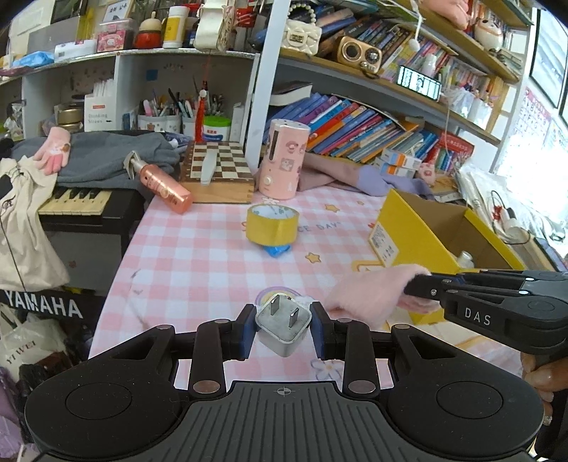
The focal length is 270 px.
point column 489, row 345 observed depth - 13.1 in
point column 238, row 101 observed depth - 31.2 in
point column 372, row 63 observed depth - 22.7 in
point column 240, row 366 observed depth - 10.1 in
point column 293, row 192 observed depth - 22.8 in
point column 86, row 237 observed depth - 31.1 in
